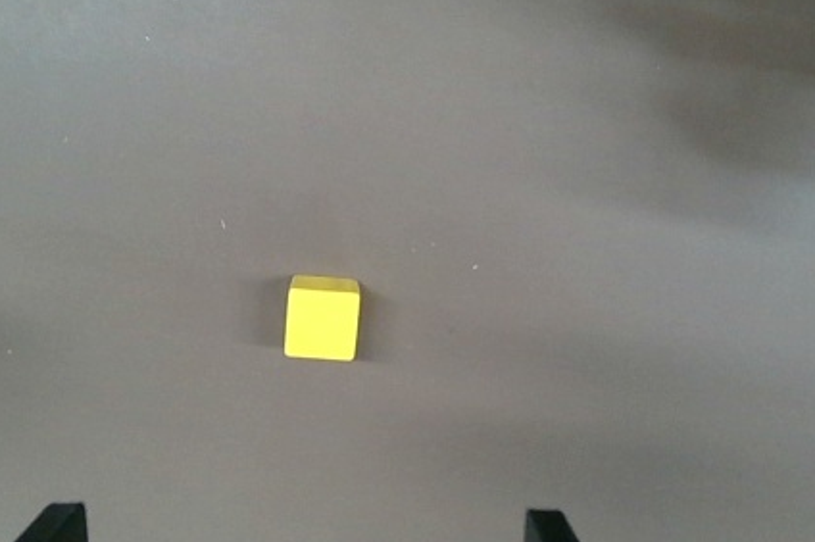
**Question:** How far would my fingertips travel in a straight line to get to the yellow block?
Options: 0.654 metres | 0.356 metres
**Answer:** 0.356 metres

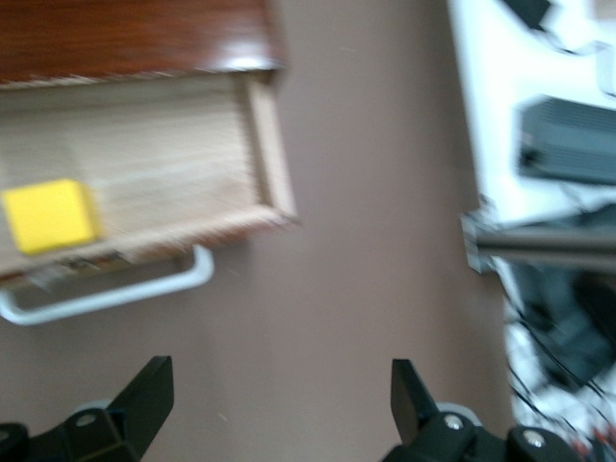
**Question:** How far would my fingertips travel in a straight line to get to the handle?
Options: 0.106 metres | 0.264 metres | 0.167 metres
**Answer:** 0.264 metres

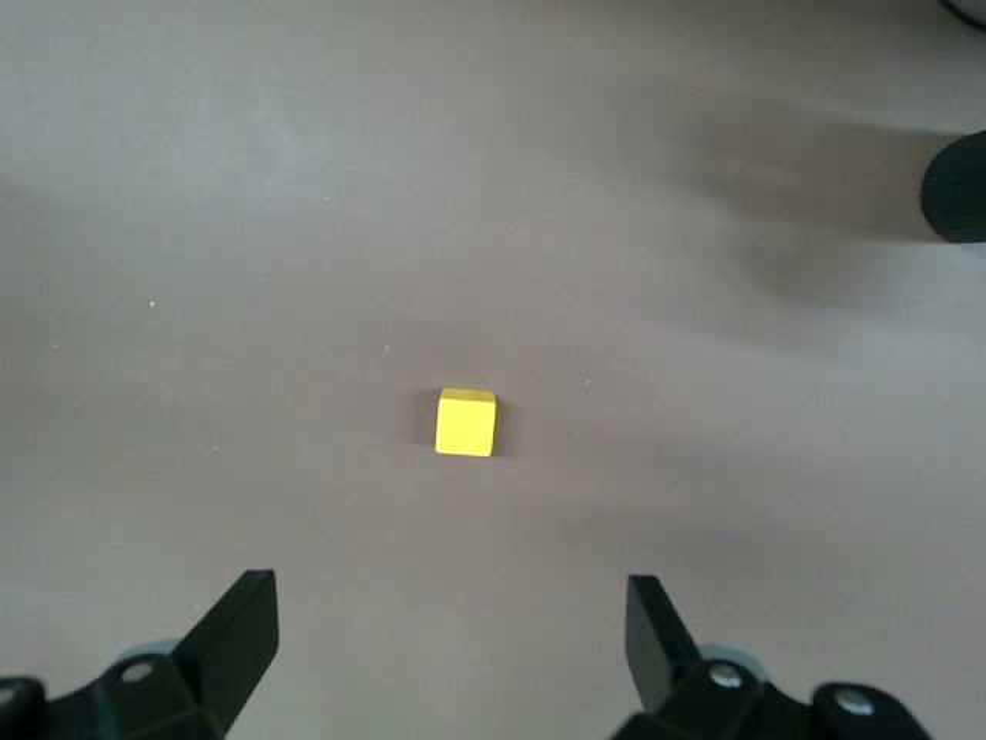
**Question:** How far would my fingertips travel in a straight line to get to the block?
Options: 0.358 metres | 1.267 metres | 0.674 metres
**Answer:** 0.358 metres

